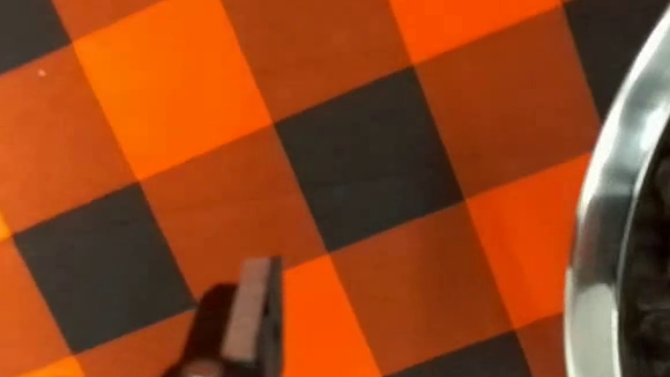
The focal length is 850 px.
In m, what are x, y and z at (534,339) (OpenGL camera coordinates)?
(0.059, -0.045, -0.250)

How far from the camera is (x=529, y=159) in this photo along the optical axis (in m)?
0.235

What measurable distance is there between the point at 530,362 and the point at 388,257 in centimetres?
5.4

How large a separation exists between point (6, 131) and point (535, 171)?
149 mm

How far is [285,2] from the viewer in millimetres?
226

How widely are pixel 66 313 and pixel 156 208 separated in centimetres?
4.4

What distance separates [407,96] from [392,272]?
5.2cm

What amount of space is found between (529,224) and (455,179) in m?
0.025

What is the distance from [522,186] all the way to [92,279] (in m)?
0.128

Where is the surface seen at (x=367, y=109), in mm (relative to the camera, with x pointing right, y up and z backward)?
(9, 22, -233)

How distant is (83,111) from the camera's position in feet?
0.779

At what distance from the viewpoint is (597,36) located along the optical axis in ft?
0.737

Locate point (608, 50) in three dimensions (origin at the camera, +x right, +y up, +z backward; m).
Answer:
(0.073, 0.037, -0.226)

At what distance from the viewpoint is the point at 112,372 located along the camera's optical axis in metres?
0.259

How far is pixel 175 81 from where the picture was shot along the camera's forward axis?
0.767ft

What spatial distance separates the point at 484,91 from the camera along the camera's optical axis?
0.230m

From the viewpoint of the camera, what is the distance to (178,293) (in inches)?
9.89

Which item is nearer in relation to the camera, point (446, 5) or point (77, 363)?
point (446, 5)

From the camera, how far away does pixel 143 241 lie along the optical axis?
0.811 ft
